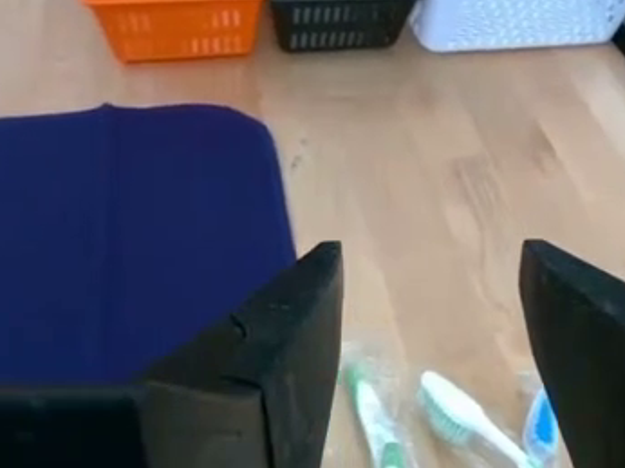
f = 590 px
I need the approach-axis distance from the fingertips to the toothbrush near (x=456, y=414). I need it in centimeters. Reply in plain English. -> Measured along the approach axis, the fingertips are short of the toothbrush near (x=456, y=414) by 9.6 cm.
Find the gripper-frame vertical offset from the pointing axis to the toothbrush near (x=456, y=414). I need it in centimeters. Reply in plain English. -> The TCP, moving up or down in the end effector's frame to center on the toothbrush near (x=456, y=414), needs to go 12.9 cm down.
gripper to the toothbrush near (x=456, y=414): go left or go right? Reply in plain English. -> With the gripper as reference, the toothbrush near (x=456, y=414) sits to the right.
